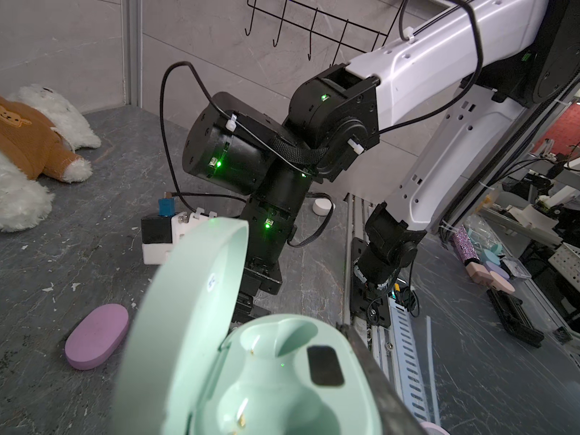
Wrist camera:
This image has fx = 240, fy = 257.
### Please tell me the depth of point (48, 136) as seen from the camera. In m, please.
0.383 meters

### Of the two, point (316, 158) and point (114, 149), which one is farther back?
point (114, 149)

### Okay, how far behind point (45, 362) does point (409, 229) sit? In m, please.
0.138 meters

### how much behind point (150, 258) is point (241, 19)
In m, please.
0.345 meters

